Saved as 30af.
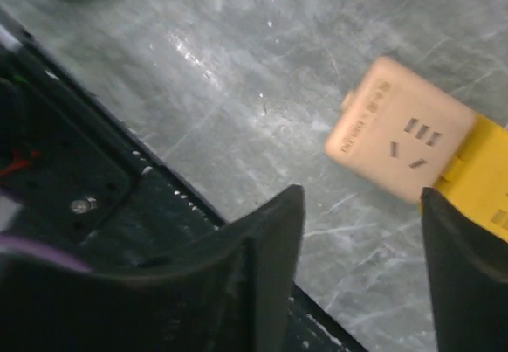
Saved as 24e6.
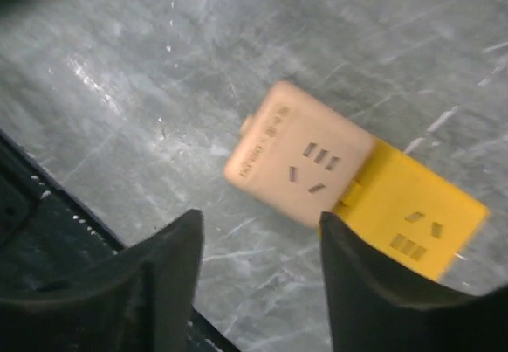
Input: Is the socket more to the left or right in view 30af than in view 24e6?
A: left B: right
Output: B
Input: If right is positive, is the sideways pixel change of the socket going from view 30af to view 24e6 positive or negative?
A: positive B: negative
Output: B
